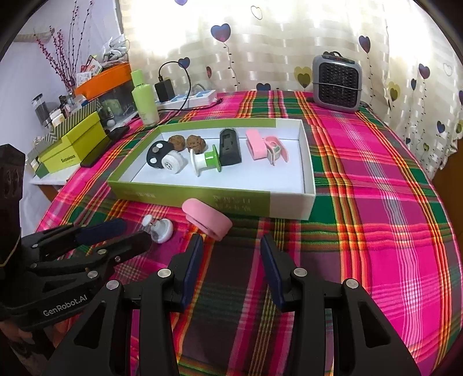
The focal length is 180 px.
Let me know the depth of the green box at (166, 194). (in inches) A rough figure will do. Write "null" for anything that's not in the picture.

Around 7 in

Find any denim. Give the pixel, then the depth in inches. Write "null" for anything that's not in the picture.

null

